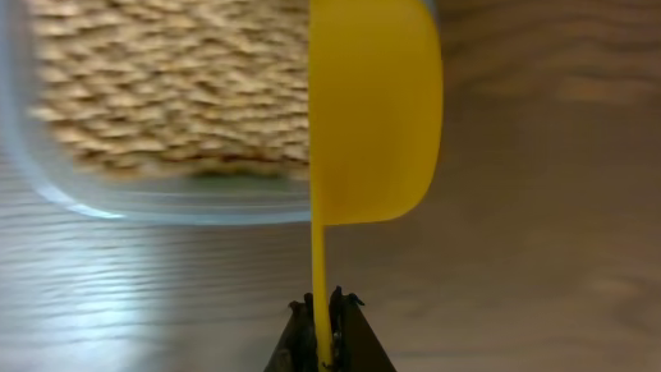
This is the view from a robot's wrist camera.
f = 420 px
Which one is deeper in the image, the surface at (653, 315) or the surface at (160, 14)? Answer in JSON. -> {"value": "surface at (653, 315)"}
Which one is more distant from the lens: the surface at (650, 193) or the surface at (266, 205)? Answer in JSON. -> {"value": "surface at (650, 193)"}
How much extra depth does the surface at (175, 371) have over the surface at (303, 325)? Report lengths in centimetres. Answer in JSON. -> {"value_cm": 19.8}
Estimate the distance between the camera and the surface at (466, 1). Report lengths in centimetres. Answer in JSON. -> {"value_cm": 25.6}
